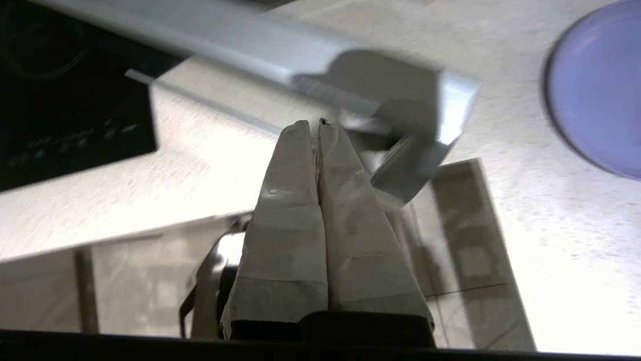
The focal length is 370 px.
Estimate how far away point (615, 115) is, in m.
0.380
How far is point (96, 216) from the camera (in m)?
0.515
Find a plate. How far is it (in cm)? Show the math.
Pixel: (601, 84)
Edges: (591, 12), (591, 162)
Size in pixels = 162 - 12 = 150 px
Actual size ≈ 15.6 cm
Distance = focal length · actual size / size in pixels = 370 · 15.6 / 150 = 38.5 cm
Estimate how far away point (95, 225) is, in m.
0.514
